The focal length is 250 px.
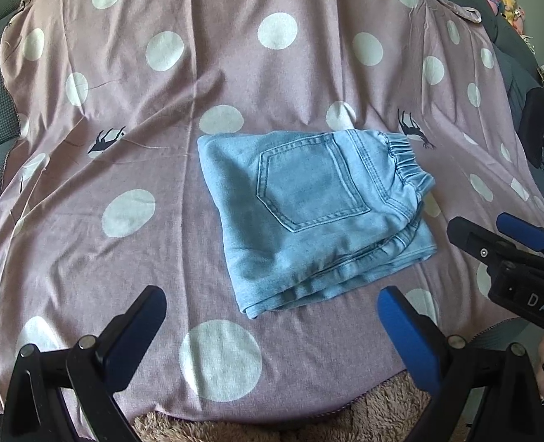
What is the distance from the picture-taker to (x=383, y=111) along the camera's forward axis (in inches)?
15.99

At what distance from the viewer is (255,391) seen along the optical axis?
16.9cm

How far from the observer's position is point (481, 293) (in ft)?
0.83

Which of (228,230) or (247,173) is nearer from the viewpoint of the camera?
(228,230)

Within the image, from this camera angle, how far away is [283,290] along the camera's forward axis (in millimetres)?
180

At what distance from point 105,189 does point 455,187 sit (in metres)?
0.53

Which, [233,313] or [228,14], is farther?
[228,14]

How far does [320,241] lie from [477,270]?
275 mm

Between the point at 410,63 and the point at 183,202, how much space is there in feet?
1.66

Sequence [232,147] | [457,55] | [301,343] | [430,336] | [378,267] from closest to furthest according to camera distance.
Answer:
1. [430,336]
2. [301,343]
3. [378,267]
4. [232,147]
5. [457,55]

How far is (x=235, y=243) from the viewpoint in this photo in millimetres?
198

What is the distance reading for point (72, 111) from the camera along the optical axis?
0.34m

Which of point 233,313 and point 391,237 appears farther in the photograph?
point 391,237

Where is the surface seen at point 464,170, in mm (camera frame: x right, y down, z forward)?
(370, -95, 377)

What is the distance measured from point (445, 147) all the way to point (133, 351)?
1.859 feet

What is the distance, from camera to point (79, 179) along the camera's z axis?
0.844 feet

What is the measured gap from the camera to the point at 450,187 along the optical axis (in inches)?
13.58

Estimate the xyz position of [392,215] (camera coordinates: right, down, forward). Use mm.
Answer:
(115, -5, 223)

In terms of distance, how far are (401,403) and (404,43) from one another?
57.7 centimetres

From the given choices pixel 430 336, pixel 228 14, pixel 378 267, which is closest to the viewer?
pixel 430 336

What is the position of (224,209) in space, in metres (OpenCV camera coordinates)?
(-0.040, -0.009, 0.212)

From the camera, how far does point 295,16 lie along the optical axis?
307 millimetres

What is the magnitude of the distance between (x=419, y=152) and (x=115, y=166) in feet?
1.60
